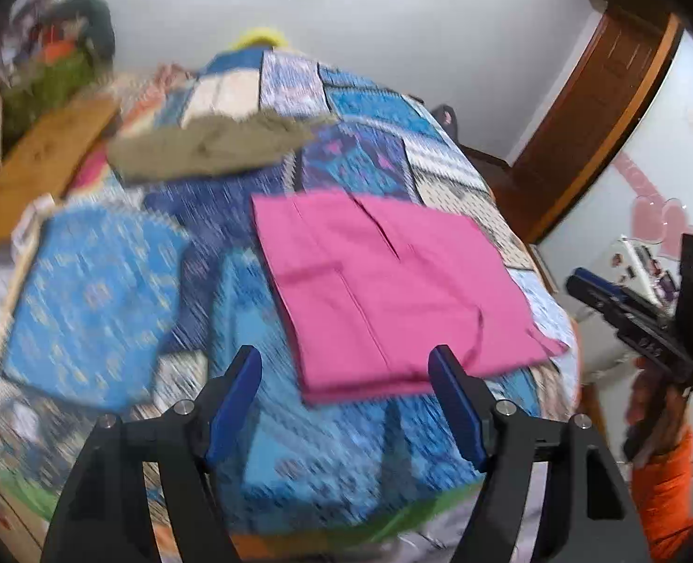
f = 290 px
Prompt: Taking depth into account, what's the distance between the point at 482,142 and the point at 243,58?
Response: About 204.7 centimetres

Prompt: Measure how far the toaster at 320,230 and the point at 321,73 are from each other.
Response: Not in view

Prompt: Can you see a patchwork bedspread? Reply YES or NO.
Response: YES

